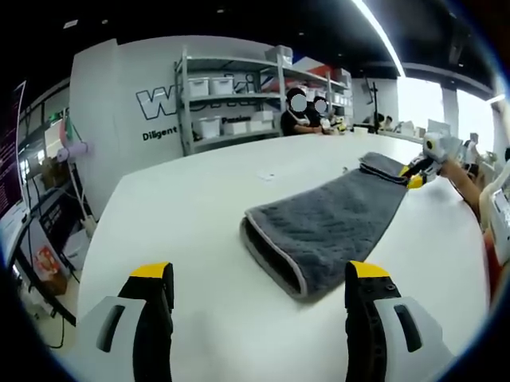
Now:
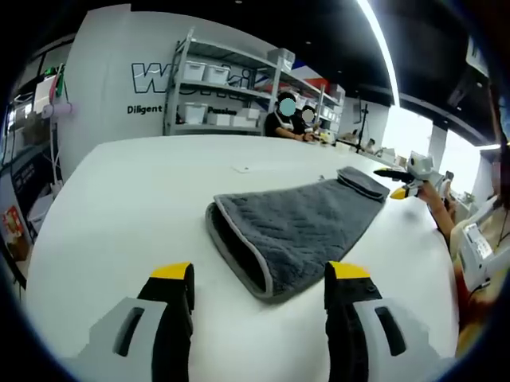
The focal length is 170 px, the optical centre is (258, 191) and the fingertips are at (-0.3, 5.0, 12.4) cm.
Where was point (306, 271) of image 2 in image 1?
[336, 269]
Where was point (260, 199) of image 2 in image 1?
[289, 204]
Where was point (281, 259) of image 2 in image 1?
[312, 261]
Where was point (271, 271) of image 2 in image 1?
[304, 274]
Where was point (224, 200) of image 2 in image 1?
[255, 213]
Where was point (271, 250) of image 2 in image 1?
[302, 254]
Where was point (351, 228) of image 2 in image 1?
[379, 218]
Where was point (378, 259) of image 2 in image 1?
[406, 245]
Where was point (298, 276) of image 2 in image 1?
[329, 275]
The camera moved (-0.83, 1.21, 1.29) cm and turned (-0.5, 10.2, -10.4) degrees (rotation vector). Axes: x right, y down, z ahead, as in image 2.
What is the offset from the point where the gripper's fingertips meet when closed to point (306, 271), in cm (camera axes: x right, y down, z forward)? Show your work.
Match in image 1: (336, 269)
Lens distortion: too large to triangulate
Estimated depth ≈ 14.6 cm
Right of the camera ≈ 4.7 cm
Down from the camera ≈ 7.8 cm
Offset = (right, down, depth) - fingertips = (4.7, 7.8, 14.6) - (-0.3, 5.0, 12.4) = (5.0, 2.8, 2.2) cm
Between the fingers? no
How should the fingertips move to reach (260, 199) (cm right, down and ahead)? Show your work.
Match in image 1: (289, 204)
Lens distortion: small
Without the rotation = (289, 204) rotated by (0.5, -10.2, 10.4) degrees = (256, 205)
Parallax in y = 205 - 199 = 6 px, too small to triangulate
Estimated depth ≈ 24.9 cm
Right of the camera = (x - centre x) · depth / focal length = (260 - 258) · 24.9 / 170 = 0.3 cm
Down from the camera = (y - centre y) · depth / focal length = (199 - 191) · 24.9 / 170 = 1.2 cm
Offset = (right, down, depth) - fingertips = (0.3, 1.2, 24.9) - (-0.3, 5.0, 12.4) = (0.6, -3.8, 12.5) cm
Between the fingers? no
